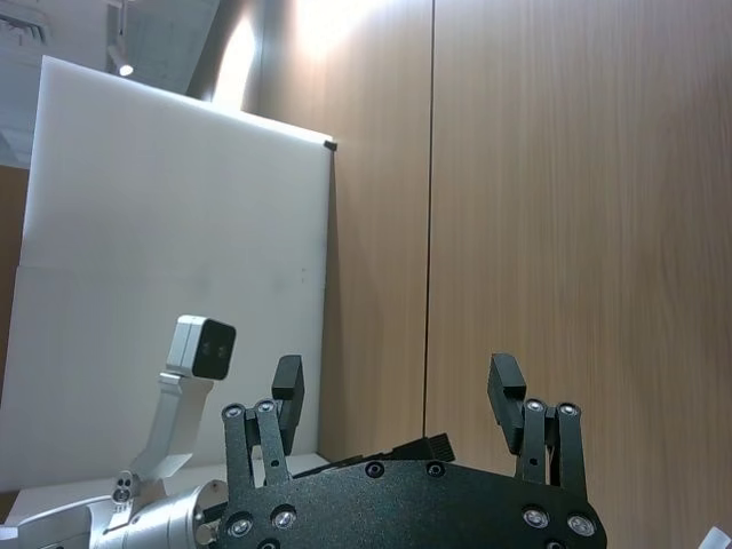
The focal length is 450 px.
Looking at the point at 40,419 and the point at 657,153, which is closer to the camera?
the point at 657,153

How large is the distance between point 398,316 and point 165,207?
50.8cm

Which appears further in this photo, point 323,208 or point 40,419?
point 323,208

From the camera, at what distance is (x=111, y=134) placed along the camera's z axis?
0.838 meters

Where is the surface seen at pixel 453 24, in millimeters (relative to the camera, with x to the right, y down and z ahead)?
(127, -374, 668)

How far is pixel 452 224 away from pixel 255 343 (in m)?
0.516

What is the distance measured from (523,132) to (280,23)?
48.39 inches

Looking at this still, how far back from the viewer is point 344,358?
90.9 cm

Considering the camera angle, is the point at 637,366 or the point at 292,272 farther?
the point at 292,272

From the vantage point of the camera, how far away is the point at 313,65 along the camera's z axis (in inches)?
46.56

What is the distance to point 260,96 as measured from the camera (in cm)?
163.3

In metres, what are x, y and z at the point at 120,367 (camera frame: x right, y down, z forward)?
(-0.454, 0.171, 0.817)

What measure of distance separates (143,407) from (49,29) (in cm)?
331.3

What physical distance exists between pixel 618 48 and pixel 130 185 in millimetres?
811

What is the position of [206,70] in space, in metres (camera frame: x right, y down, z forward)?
(-1.103, -1.392, 3.040)

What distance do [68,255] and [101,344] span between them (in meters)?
0.169

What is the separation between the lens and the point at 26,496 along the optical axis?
2.300 feet

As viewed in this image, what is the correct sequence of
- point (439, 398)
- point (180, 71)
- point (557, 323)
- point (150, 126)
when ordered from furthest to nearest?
1. point (180, 71)
2. point (150, 126)
3. point (439, 398)
4. point (557, 323)

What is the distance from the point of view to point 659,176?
38.7 cm

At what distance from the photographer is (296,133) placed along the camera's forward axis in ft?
3.375

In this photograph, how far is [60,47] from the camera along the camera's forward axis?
10.085 ft

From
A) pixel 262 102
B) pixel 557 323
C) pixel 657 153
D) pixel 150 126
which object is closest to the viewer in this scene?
pixel 657 153

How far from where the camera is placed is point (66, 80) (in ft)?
2.653
